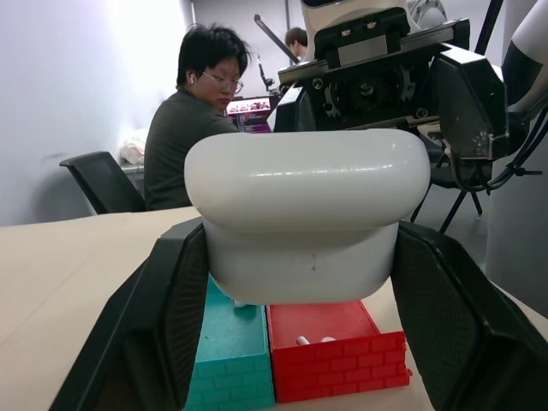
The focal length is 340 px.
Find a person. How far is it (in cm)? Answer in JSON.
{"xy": [192, 120], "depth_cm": 94.5}
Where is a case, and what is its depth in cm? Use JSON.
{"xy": [304, 214], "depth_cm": 7.4}
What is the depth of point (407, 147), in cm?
7.6
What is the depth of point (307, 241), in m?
0.085
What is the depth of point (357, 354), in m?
0.207
